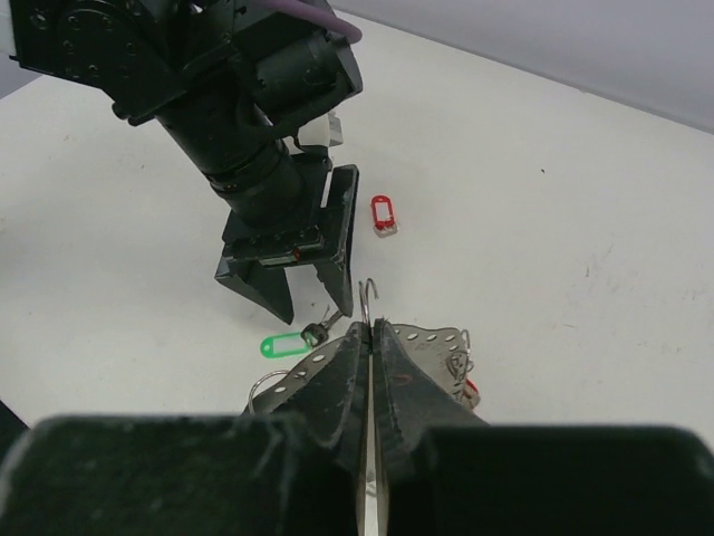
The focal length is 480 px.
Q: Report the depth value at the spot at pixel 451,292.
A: Approximately 45.2 cm.
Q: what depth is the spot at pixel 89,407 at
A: Maybe 42.5 cm.
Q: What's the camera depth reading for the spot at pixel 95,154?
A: The spot at pixel 95,154 sits about 62.2 cm away.
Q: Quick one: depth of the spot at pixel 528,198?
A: 50.8 cm from the camera.
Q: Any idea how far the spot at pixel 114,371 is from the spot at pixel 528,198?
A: Approximately 44.2 cm.
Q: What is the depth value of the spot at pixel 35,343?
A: About 46.7 cm.
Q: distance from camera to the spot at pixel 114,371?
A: Roughly 44.4 cm.
